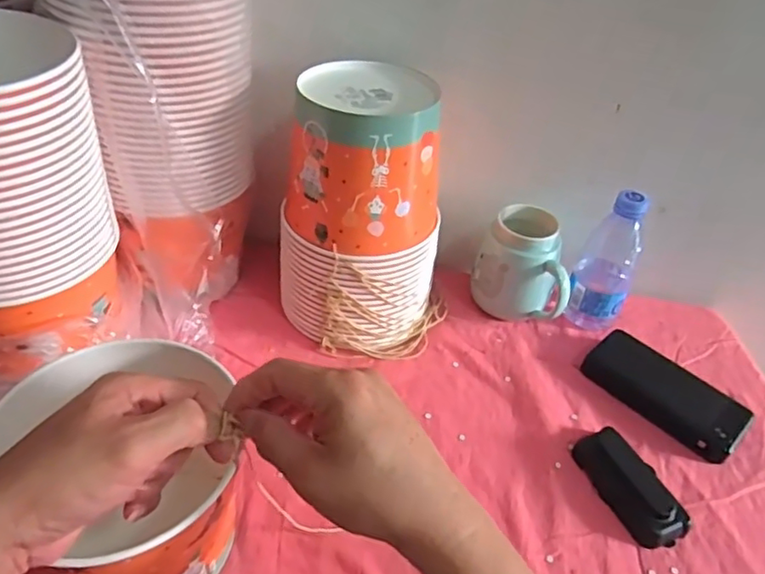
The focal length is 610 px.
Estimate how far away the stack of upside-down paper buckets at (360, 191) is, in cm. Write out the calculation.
Opposite edges: (358, 61), (362, 354)
Actual span ≈ 29.4 cm
Span in the image = √((362 - 358)² + (354 - 61)²) = 293 px
Distance = focal length · actual span / span in the image = 610 · 29.4 / 293 = 61.2 cm
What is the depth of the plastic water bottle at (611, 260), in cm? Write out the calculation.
Opposite edges: (642, 193), (579, 327)
Actual span ≈ 16.1 cm
Span in the image = √((642 - 579)² + (327 - 193)²) = 148 px
Distance = focal length · actual span / span in the image = 610 · 16.1 / 148 = 66.4 cm
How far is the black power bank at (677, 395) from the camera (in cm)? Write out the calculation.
Opposite edges: (594, 346), (738, 442)
Actual span ≈ 17.4 cm
Span in the image = √((738 - 594)² + (442 - 346)²) = 173 px
Distance = focal length · actual span / span in the image = 610 · 17.4 / 173 = 61.4 cm
